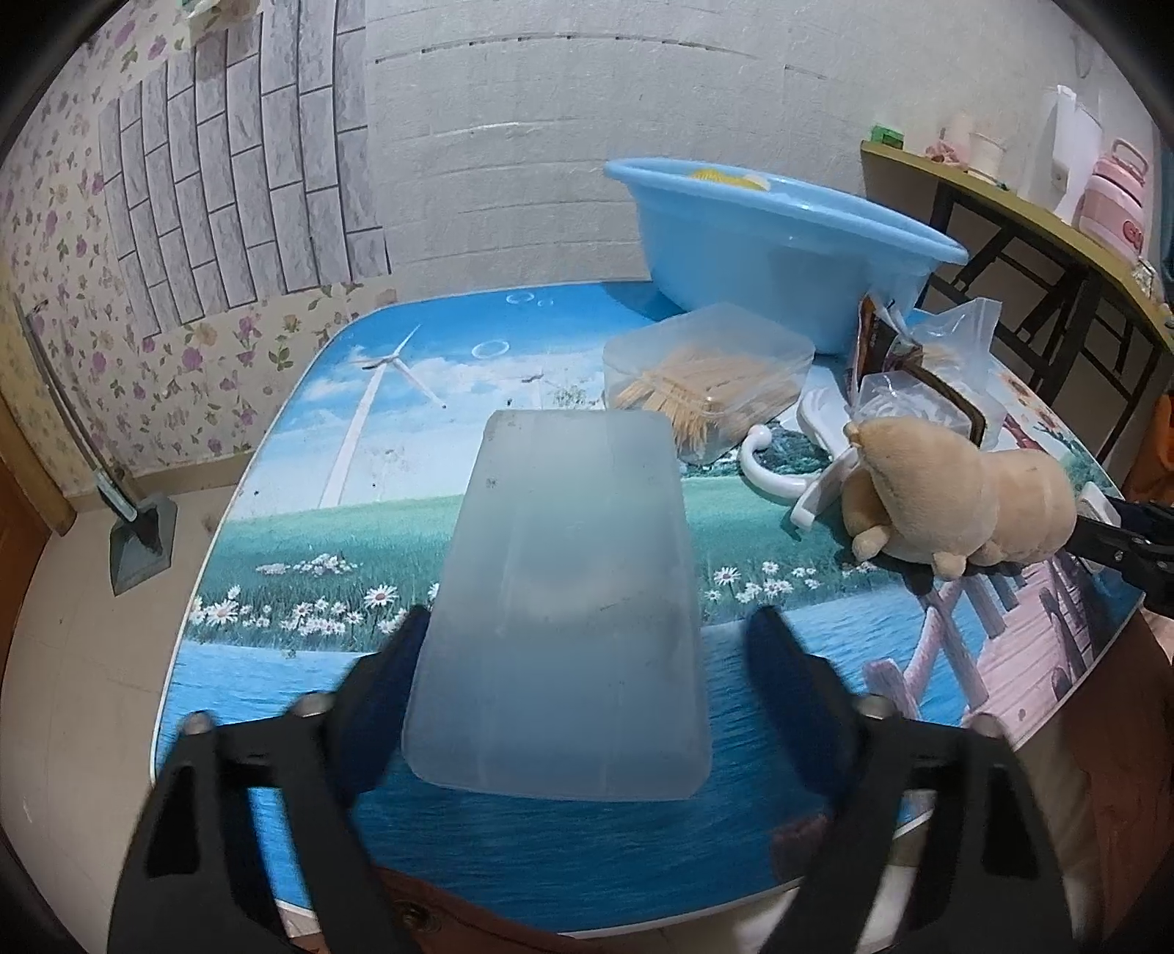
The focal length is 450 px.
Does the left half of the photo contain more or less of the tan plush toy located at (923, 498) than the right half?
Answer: less
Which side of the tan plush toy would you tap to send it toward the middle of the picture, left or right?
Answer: right
